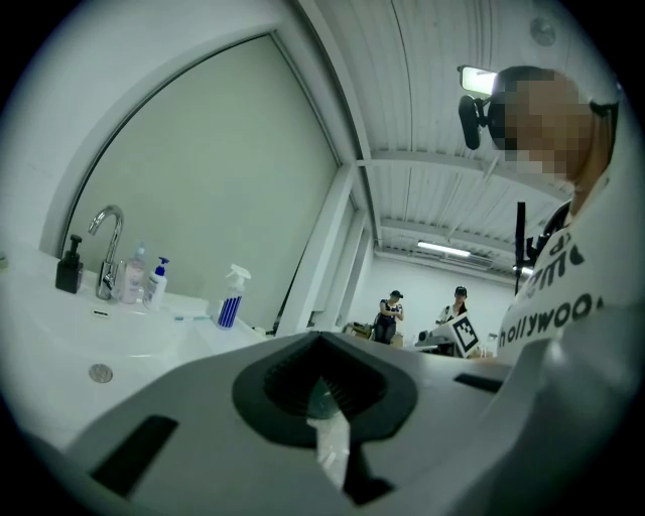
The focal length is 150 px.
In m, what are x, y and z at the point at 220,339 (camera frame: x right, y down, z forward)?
(-0.327, 0.266, 0.413)

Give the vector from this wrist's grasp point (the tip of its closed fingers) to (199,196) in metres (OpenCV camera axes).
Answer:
(-0.608, -0.364, 0.497)

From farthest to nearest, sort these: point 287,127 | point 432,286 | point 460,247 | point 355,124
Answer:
point 432,286
point 460,247
point 355,124
point 287,127

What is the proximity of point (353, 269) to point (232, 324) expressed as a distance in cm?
288.4

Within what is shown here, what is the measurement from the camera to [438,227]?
106.49 inches

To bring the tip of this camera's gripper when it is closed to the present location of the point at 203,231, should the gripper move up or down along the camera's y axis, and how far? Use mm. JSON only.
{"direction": "up", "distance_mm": 196}

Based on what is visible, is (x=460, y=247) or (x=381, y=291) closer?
(x=460, y=247)

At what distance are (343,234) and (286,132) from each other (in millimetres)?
1670

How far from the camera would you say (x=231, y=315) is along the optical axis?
0.506 m

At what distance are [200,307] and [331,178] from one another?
178.3 cm

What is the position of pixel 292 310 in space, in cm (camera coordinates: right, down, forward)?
(-26.2, 51.0, 141.4)

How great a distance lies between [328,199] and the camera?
1685 millimetres

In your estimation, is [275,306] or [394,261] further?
[394,261]

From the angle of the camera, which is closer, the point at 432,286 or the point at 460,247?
the point at 460,247

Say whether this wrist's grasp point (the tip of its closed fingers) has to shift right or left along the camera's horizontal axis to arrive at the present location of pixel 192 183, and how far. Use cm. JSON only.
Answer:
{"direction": "left", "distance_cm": 61.8}

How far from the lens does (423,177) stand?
6.054ft

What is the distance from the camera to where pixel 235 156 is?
0.704m

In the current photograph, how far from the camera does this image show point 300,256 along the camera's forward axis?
1.543 m

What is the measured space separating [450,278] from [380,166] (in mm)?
3621

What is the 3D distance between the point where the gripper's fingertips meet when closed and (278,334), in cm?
150.6

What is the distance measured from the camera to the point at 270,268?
3.935 feet

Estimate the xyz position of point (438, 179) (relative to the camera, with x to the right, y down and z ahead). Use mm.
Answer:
(1745, -1155, 1747)

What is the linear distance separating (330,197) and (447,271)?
404.2 centimetres

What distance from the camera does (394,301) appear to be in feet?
8.124

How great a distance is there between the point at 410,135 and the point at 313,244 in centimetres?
173.7

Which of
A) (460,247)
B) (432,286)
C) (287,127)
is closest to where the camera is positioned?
(287,127)

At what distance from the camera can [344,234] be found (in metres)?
2.440
